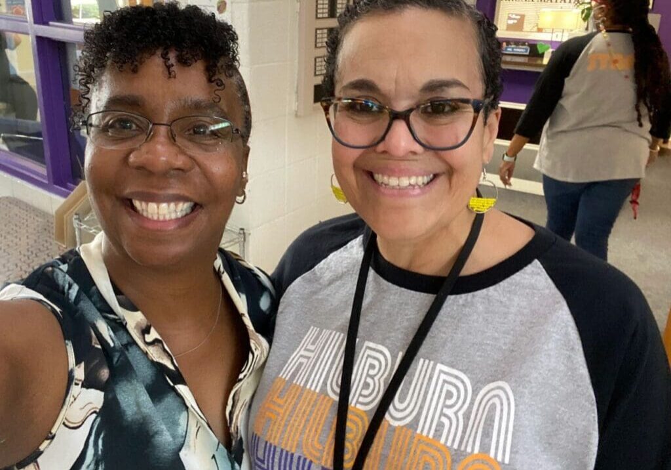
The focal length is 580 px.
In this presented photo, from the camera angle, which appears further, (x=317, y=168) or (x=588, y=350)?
(x=317, y=168)

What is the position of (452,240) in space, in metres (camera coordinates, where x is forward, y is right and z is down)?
(1.11, 0.22, 0.01)

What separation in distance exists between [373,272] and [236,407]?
0.39m

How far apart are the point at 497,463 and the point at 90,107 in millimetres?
927

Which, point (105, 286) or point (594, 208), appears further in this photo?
point (594, 208)

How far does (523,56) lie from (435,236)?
622 centimetres

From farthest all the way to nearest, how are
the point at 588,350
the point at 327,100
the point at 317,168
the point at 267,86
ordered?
the point at 317,168 → the point at 267,86 → the point at 327,100 → the point at 588,350

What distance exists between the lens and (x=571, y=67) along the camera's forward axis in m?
2.93

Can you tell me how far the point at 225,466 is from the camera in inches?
42.2

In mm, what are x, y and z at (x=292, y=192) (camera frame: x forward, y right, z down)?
(2869, -212, -209)

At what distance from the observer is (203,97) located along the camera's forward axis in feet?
3.43

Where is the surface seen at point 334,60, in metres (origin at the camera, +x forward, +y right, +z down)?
(1.12, 0.00, -0.34)

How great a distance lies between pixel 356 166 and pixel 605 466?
0.67m

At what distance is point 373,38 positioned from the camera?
101cm

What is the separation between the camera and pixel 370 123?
1029 millimetres

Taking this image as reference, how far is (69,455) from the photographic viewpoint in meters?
0.90

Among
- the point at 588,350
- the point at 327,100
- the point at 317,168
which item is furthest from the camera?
the point at 317,168

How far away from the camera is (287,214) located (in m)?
2.88

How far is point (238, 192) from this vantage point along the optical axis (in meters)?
1.18

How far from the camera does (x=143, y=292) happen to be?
3.68 feet

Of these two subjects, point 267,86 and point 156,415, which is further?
point 267,86

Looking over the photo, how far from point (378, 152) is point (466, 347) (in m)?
0.38

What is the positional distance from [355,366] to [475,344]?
0.23 meters
